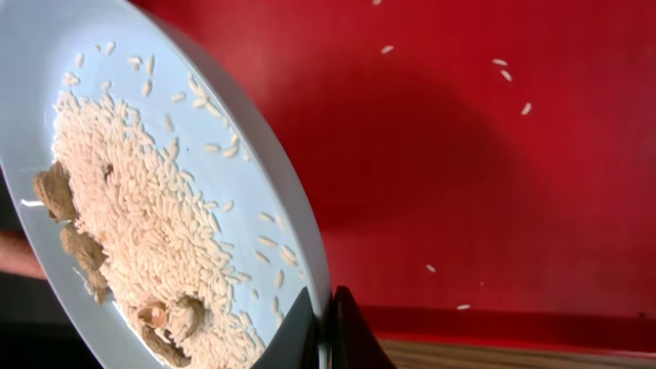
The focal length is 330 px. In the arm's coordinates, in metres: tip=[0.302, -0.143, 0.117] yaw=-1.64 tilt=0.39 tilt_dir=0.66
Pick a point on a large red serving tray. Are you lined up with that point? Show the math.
Large red serving tray: pixel (502, 196)
Going straight down, the gripper lands at: (378, 208)
Error right in the picture: about 0.071 m
Error up in the picture: about 0.012 m
Picture right, in the arm's axes = (cos(yaw), sin(yaw)) = (cos(-1.64), sin(-1.64)) = (-0.069, -0.998)
Picture up, in the arm's axes = (-sin(yaw), cos(yaw)) = (0.998, -0.069)
Move = error right * picture right + error up * picture up = 0.071 * (-0.069, -0.998) + 0.012 * (0.998, -0.069) = (0.007, -0.072) m
New position = tip + move = (0.302, -0.143) + (0.007, -0.072) = (0.309, -0.215) m
Distance to move = sqrt(0.007^2 + (-0.072)^2) = 0.072 m
Lined up (within 0.02 m)? 0.072 >= 0.02, so no
